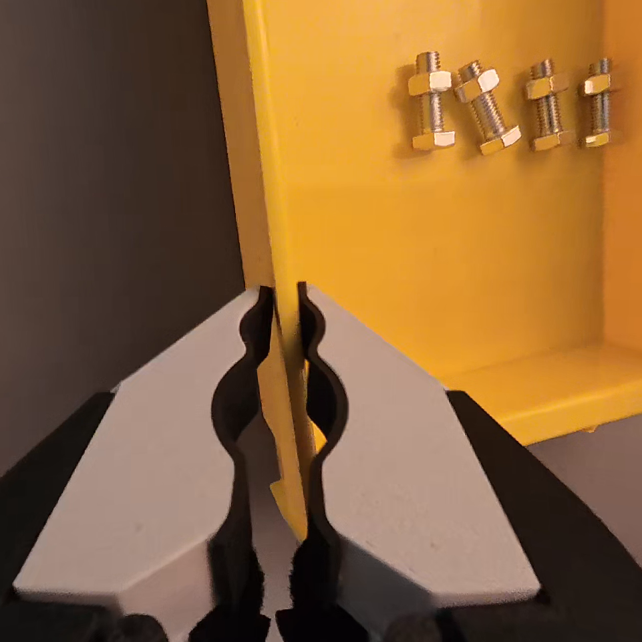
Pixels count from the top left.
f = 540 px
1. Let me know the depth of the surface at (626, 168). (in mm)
263 mm
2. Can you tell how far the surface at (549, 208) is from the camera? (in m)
0.265 m
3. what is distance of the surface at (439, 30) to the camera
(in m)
0.233 m
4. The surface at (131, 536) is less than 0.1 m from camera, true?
yes
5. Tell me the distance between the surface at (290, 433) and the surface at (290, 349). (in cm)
2.7 cm
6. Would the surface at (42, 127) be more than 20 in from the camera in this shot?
no
